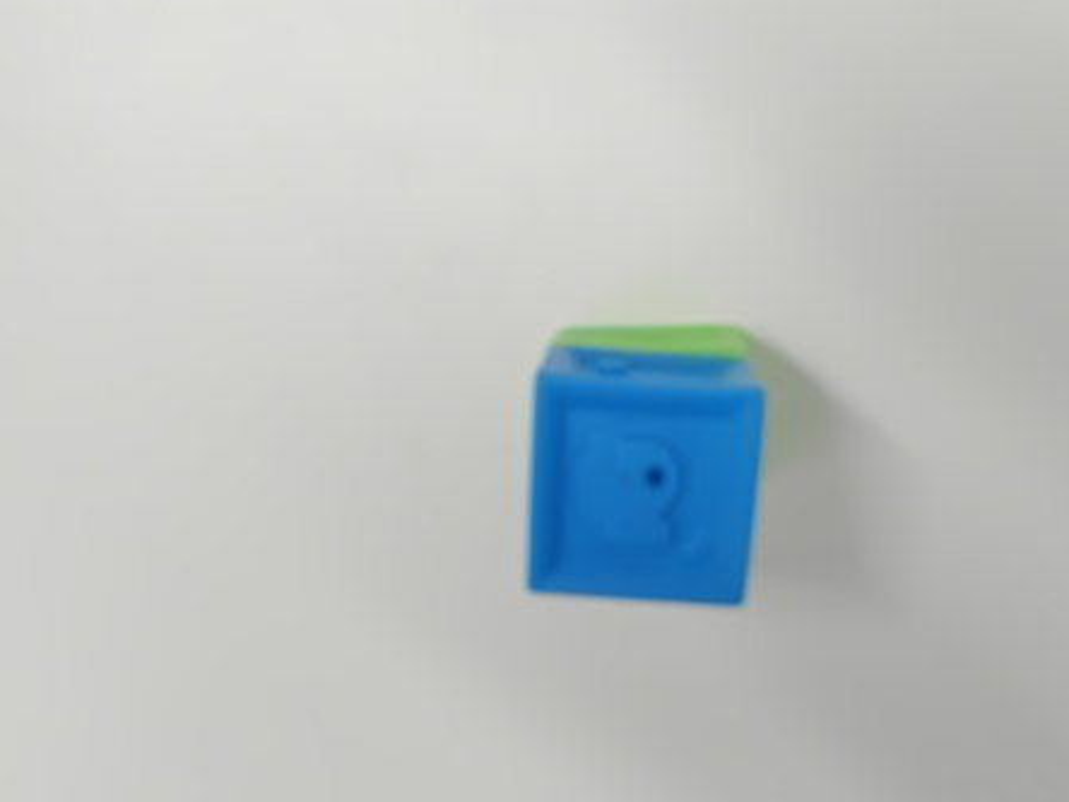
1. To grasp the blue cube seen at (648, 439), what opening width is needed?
5.2 centimeters
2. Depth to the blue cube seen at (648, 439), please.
28.5 centimeters
